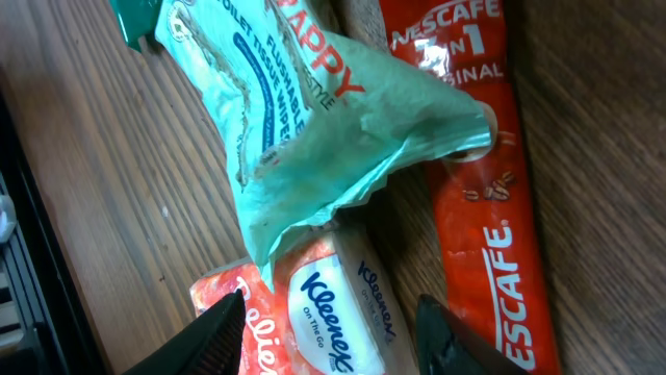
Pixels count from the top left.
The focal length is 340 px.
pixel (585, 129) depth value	86 mm
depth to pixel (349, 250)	101 mm
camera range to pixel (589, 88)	85 mm
